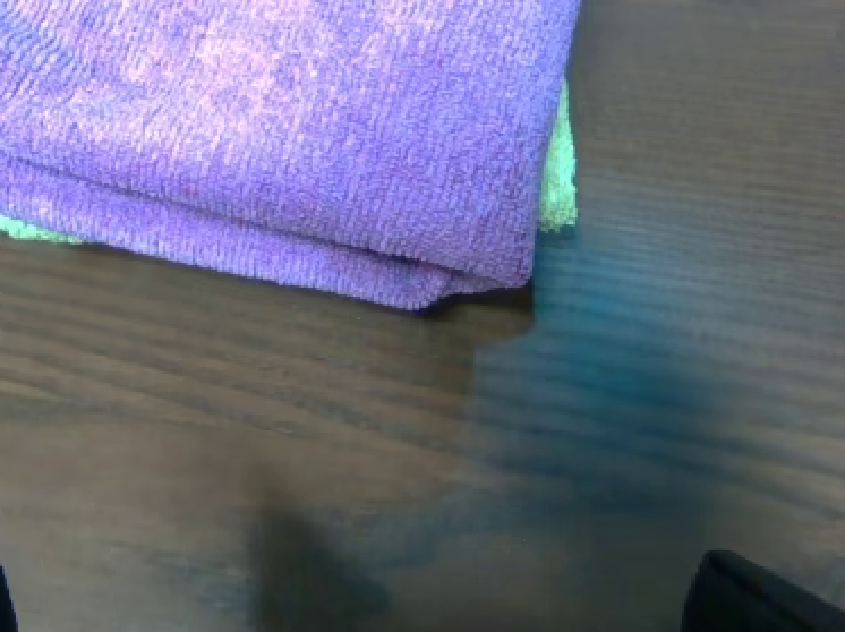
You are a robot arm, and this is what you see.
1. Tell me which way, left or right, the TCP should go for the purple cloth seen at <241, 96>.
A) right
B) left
B) left
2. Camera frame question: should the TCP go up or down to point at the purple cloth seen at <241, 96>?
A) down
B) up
B) up
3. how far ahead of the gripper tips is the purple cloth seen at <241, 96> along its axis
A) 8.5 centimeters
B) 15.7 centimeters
A) 8.5 centimeters
